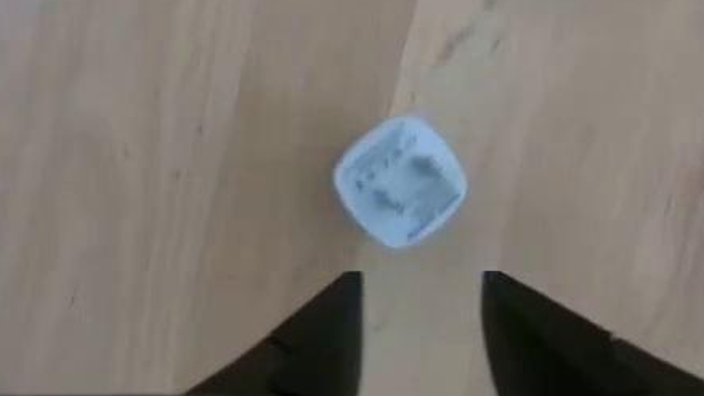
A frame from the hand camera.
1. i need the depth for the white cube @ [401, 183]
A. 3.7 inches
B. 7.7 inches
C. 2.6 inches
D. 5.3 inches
D.
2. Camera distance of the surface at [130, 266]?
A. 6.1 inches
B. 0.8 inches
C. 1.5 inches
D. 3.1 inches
A.
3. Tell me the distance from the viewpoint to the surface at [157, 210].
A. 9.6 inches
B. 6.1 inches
B.
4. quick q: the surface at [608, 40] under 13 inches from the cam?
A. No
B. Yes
B.
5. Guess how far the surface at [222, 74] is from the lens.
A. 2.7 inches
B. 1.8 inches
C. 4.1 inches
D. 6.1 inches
D.
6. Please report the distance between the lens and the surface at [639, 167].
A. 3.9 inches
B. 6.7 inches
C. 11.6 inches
B.
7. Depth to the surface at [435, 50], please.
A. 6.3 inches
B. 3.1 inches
A.
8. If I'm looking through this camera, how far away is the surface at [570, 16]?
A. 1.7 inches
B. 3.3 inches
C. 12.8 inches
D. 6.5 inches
D.
